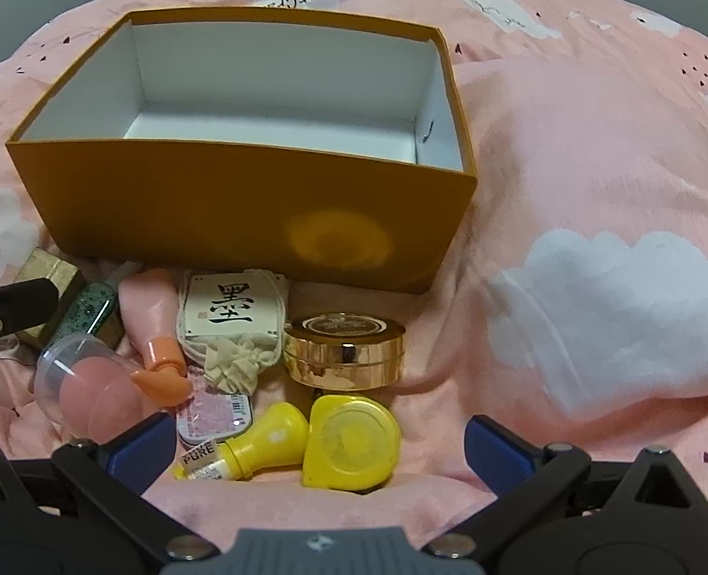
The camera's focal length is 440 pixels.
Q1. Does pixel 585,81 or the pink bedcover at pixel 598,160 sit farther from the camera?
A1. Pixel 585,81.

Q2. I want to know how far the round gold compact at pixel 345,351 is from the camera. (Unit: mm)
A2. 243 millimetres.

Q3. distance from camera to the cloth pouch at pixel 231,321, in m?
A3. 0.273 metres.

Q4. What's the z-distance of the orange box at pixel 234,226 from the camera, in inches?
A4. 10.7 inches.

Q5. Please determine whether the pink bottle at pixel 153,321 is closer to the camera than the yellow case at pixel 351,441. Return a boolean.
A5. False

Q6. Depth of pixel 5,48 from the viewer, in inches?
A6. 40.7 inches.

